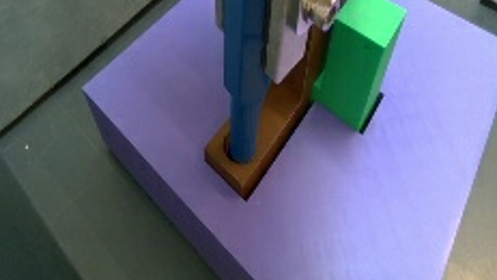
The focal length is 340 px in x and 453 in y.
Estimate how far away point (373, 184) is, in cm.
19.8
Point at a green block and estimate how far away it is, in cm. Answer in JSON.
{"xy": [364, 33], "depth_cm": 18.1}
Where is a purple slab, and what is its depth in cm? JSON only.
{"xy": [341, 250], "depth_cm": 17.9}
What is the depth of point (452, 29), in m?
0.26
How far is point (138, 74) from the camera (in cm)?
24.3
